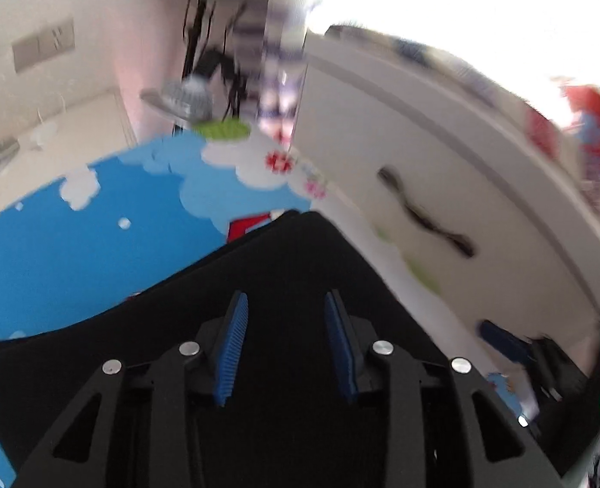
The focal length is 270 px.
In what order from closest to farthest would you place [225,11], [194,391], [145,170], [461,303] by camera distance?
[194,391], [461,303], [145,170], [225,11]

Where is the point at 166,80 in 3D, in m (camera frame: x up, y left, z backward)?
(0.466, 0.377, -0.582)

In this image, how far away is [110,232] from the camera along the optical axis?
22.5 centimetres

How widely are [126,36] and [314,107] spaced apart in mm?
580

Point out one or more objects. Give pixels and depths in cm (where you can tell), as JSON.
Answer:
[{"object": "pants", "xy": [280, 260]}, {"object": "striped curtain", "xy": [276, 57], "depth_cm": 32.5}]

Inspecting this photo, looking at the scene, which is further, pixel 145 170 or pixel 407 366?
pixel 145 170

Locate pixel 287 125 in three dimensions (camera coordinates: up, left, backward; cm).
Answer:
(21.2, 2.1, -44.4)

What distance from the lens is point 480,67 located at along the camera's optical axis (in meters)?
0.167

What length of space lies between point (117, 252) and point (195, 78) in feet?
1.226

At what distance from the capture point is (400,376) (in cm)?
6.5

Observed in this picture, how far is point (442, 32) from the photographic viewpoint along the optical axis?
0.603 feet

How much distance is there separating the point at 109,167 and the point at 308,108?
0.910 feet

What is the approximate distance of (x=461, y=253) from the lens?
0.228 meters

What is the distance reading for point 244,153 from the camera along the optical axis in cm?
33.8

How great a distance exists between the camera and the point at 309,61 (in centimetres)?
26.6

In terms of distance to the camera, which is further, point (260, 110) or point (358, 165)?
point (260, 110)

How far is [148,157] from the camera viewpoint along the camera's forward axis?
0.301m

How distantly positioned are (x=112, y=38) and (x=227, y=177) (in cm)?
57.3
